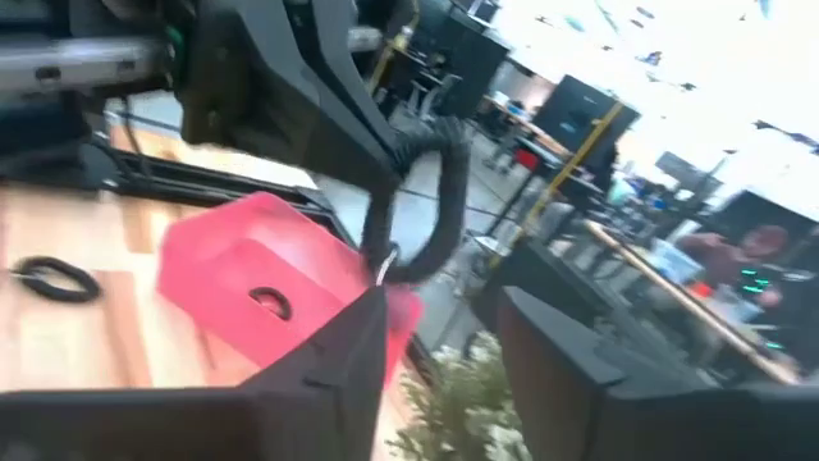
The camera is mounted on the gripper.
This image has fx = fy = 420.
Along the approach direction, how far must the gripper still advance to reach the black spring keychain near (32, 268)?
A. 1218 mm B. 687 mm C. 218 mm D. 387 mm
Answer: C
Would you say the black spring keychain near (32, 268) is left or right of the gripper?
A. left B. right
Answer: A
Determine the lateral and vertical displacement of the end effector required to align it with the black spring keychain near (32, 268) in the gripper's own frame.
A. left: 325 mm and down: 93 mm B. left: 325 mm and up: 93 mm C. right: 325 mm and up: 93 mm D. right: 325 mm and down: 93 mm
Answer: A
